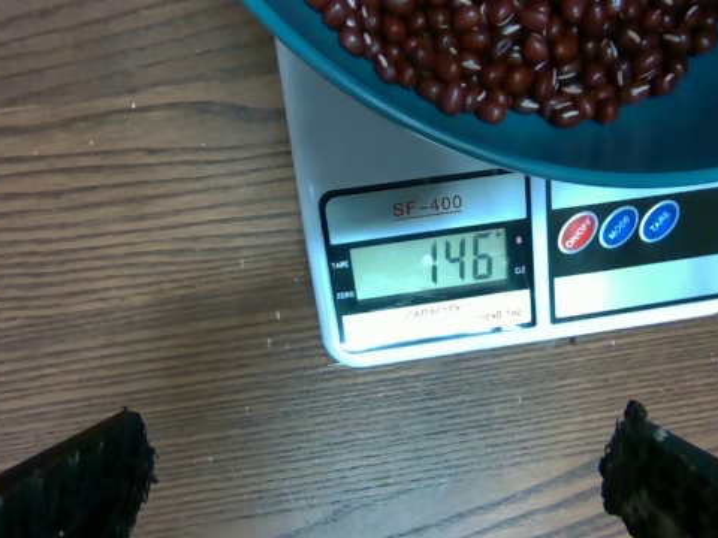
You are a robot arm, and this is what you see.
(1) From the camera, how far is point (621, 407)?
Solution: 18.8 cm.
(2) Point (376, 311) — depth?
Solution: 16.5 cm.
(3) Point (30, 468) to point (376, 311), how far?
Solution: 10.8 cm.
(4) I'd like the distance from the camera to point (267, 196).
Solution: 17.5 cm.
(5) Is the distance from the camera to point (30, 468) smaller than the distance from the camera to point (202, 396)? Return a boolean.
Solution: True
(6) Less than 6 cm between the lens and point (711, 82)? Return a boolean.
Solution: False
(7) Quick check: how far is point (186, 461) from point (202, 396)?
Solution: 2.7 cm.
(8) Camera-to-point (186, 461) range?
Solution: 18.9 cm.
